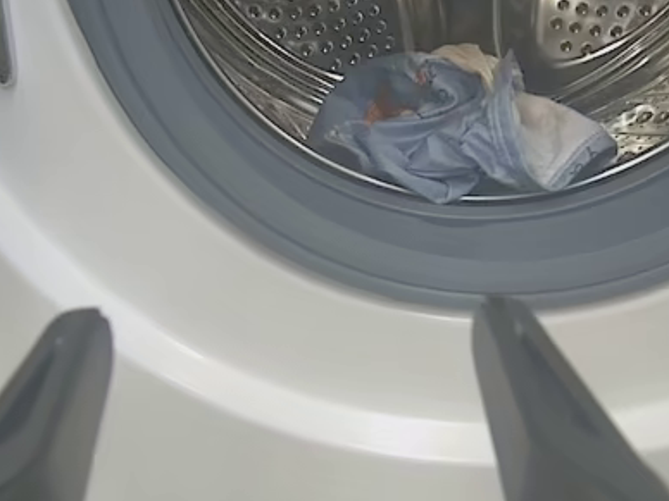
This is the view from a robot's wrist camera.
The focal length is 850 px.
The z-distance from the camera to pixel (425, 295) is 14.2 inches.
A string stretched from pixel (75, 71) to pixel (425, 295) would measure 6.6 inches.
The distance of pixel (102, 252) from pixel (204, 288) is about 1.8 inches.
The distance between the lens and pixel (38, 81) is 12.9 inches.
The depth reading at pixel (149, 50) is 12.9 inches.
